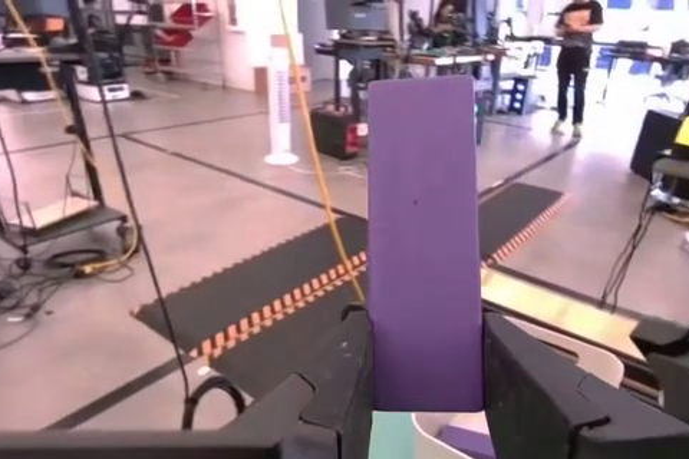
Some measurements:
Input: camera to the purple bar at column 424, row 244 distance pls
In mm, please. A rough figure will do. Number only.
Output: 103
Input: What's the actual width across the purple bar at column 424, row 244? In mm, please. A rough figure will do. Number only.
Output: 24
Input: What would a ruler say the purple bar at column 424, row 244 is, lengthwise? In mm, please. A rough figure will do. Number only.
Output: 74
